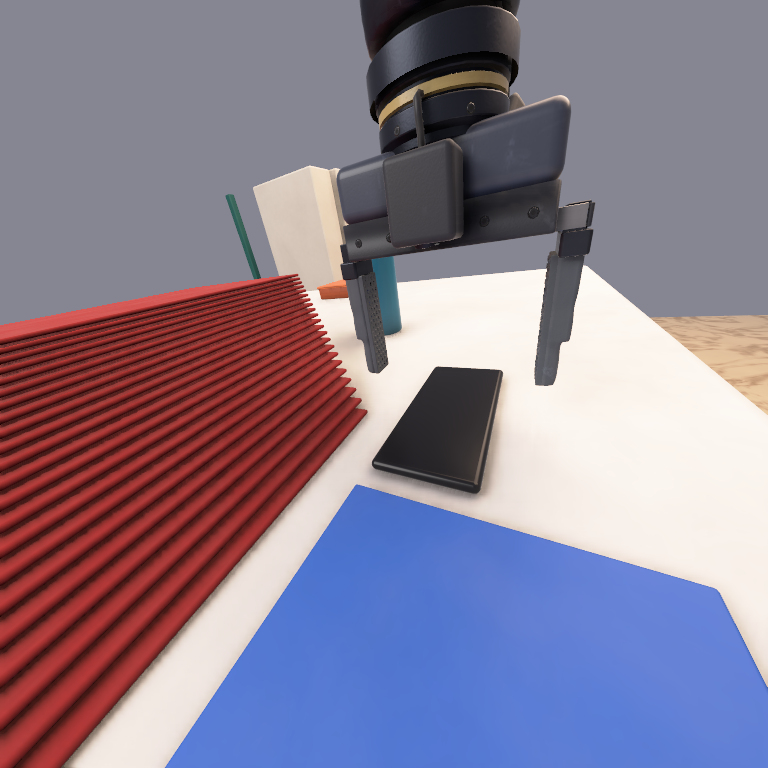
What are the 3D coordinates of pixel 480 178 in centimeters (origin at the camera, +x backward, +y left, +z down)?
(-12.2, -4.4, -9.3)

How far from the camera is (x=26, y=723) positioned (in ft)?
0.285

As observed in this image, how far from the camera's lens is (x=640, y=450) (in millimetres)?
159

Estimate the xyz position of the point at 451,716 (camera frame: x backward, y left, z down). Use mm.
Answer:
(-77, -19, 96)

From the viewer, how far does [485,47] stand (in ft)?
0.336

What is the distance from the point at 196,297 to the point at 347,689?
0.354m

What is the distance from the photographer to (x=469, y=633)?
9.3cm

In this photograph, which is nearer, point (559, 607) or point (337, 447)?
point (559, 607)

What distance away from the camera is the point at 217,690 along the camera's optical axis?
0.089 m

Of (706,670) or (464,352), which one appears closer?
(706,670)

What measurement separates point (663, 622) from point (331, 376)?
0.240 m

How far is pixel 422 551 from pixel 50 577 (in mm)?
156

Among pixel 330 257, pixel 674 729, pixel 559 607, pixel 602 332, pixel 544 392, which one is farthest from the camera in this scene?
pixel 330 257

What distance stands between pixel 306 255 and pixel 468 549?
197.6 centimetres

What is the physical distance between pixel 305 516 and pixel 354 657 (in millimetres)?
72

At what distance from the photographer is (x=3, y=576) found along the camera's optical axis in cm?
10.8

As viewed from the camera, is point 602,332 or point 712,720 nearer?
point 712,720

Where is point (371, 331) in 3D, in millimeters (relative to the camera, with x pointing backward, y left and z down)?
(-203, 9, -39)

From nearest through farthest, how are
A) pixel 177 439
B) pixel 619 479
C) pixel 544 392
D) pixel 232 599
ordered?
pixel 232 599, pixel 619 479, pixel 177 439, pixel 544 392

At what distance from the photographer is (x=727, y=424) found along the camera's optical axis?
16.7cm

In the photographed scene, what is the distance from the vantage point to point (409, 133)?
0.120 m

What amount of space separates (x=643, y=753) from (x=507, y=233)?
6.89 inches

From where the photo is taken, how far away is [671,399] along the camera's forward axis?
19.5 cm
